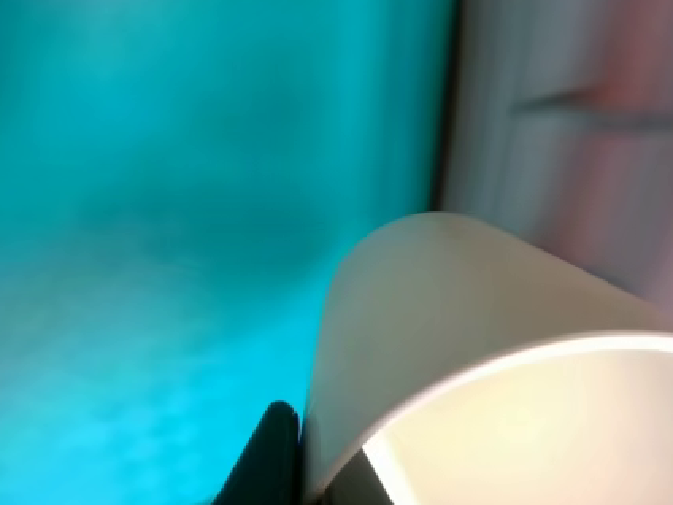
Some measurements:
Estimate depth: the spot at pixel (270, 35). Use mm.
164 mm.

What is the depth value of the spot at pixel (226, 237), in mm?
186 mm.

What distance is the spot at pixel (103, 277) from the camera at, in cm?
16.7 cm.

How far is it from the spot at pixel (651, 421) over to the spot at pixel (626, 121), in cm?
8.2 cm.

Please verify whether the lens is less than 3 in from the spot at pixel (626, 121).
Nope.

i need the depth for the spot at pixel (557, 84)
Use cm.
16.1 cm.

